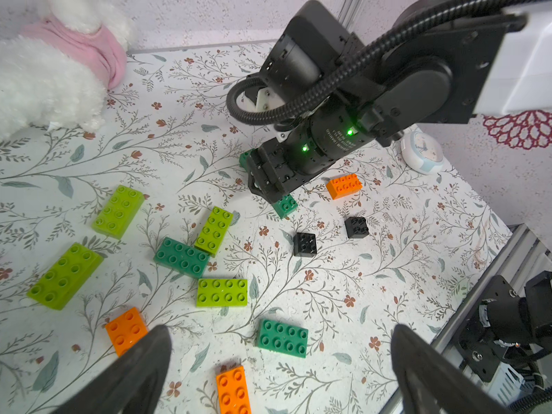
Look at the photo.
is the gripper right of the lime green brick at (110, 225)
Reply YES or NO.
YES
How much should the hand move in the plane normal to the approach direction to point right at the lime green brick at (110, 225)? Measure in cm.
The in-plane displacement from the gripper axis to the lime green brick at (110, 225) amounts to 22.2 centimeters left and 6.8 centimeters down.
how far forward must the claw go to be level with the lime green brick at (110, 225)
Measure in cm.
Around 19.2 centimeters to go.
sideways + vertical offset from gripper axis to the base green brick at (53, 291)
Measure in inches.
The gripper should go 10.0 inches left and 4.1 inches down.
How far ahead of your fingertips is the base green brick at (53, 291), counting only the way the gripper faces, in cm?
12.4 centimeters or so.
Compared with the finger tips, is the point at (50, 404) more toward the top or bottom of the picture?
The point at (50, 404) is closer to the bottom edge than the finger tips.
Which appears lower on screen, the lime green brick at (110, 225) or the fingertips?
In the camera image, the fingertips appear lower than the lime green brick at (110, 225).
